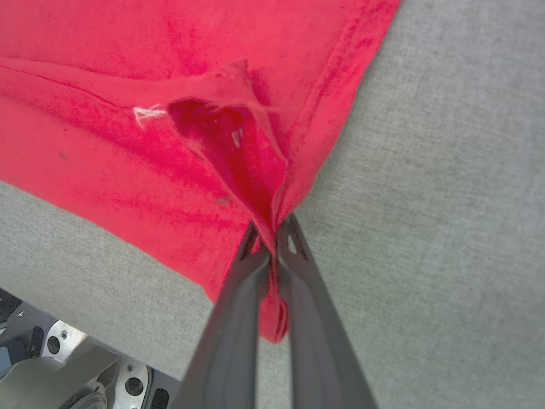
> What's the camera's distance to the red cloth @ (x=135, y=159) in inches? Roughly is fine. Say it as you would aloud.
six inches
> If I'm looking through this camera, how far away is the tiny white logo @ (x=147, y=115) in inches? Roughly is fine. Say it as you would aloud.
five inches
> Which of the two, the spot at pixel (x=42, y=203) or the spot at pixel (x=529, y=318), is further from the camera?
the spot at pixel (x=42, y=203)
